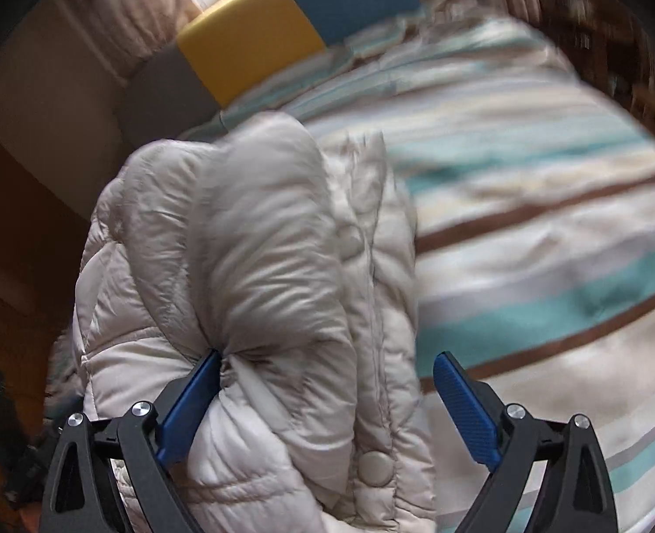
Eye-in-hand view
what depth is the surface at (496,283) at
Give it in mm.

~128 mm

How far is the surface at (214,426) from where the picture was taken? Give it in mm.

~76 mm

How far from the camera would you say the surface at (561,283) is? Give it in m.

~0.108 m

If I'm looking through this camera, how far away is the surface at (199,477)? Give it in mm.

~60 mm

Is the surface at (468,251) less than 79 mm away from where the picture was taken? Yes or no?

no

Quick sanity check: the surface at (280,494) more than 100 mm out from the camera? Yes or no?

no

